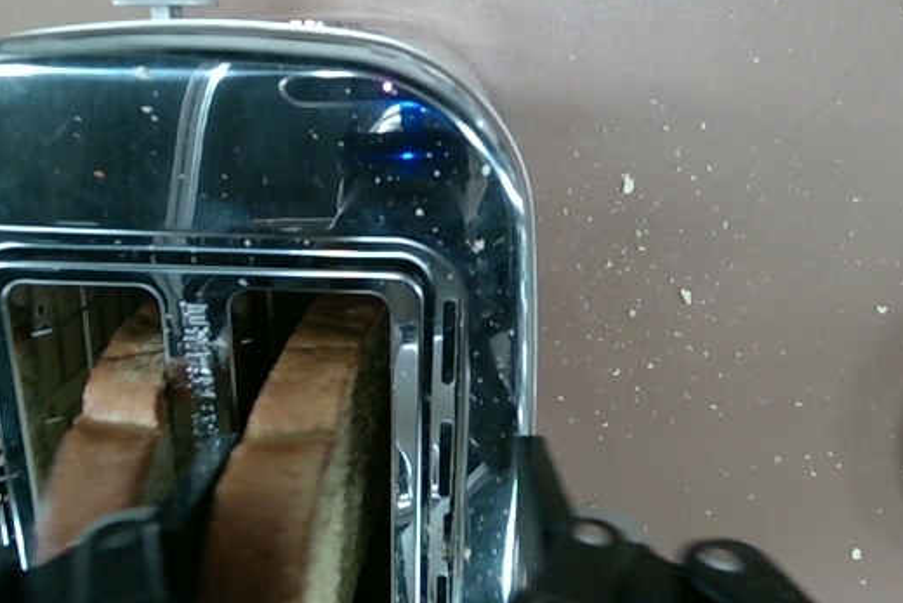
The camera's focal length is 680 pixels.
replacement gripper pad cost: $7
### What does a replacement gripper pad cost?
A replacement gripper pad costs $7.

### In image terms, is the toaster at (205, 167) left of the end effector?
Yes

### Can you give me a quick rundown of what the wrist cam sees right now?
A shiny chrome toaster with bread in its two visible slots sits on a plain brownish surface. Crumbs are scattered on the surface to the right, and there are specks on the toaster too. Black gripper fingers show at the bottom of the frame.

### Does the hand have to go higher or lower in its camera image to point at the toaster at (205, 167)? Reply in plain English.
Up, in the image.

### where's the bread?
in the toaster slots

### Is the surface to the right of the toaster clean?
No, it's scattered with crumbs.

